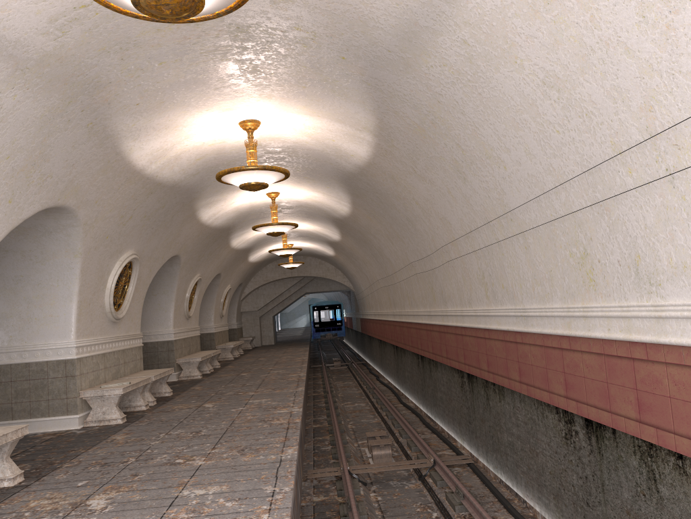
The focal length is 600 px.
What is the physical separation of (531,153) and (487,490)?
4535mm

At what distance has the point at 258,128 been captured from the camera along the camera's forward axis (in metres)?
8.50

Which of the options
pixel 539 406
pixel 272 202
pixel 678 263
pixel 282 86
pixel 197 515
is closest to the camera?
pixel 678 263

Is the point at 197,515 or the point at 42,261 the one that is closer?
the point at 197,515

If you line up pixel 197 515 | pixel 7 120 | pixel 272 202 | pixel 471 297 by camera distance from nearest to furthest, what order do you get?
pixel 197 515
pixel 7 120
pixel 471 297
pixel 272 202

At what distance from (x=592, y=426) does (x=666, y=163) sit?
2.62m

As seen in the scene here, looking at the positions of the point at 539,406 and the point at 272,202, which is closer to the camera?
the point at 539,406

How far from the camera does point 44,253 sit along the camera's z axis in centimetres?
819

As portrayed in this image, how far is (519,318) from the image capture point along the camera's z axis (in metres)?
6.35

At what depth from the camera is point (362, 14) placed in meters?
4.93

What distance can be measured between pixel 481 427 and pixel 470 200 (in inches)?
143

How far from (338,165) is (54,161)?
4.68 m

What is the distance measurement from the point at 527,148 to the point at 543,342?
6.46ft

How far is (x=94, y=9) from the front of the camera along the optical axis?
4716 mm

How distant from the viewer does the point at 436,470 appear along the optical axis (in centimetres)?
817

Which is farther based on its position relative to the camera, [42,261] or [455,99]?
[42,261]

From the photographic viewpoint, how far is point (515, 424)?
7.10m

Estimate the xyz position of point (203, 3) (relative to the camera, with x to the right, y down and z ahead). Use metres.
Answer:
(-0.79, -1.43, 3.34)

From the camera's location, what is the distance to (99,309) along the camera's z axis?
944 centimetres

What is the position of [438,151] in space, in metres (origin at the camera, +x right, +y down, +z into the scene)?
(1.04, -1.20, 6.67)

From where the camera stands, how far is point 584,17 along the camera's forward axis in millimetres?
3376

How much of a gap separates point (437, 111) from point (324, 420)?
898 cm

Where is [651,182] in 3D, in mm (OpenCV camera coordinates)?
(1804, -455, 3527)
